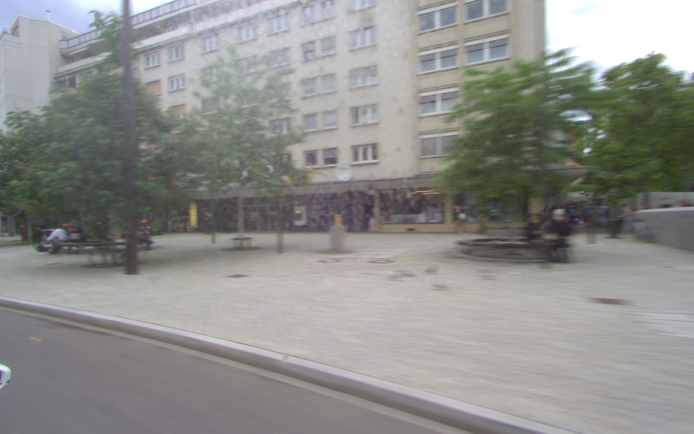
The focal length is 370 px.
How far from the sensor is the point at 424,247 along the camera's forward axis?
16513 mm

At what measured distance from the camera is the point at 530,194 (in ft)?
37.9

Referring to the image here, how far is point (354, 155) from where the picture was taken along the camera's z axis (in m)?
30.4

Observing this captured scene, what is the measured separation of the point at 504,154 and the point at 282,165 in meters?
10.5

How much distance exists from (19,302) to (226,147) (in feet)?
34.3

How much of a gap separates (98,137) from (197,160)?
9.70 feet

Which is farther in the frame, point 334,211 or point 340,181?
point 334,211

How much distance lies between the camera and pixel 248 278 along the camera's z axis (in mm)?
10028

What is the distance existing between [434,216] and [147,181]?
751 inches

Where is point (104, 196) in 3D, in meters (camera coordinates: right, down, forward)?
(-7.05, -0.58, 10.74)

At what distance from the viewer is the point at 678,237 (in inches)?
542

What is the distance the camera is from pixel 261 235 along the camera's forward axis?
28.0 m

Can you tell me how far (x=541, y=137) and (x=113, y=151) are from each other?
1296 cm

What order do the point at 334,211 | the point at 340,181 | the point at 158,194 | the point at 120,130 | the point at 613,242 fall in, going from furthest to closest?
the point at 334,211 > the point at 340,181 > the point at 613,242 > the point at 120,130 > the point at 158,194

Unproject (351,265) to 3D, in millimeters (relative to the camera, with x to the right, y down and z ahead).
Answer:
(136, 1436, 11577)

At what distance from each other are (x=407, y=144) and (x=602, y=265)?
17633mm

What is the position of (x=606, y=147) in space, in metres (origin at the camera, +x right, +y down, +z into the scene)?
(14.91, -3.85, 21.74)

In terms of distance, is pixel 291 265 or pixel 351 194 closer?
pixel 291 265

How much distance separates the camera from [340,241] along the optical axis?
15.7 m

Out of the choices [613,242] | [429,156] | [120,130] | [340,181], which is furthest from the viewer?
[340,181]

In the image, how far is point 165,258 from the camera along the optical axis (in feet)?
48.5

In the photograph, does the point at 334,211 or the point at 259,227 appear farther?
the point at 259,227

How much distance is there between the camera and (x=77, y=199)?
34.7 feet
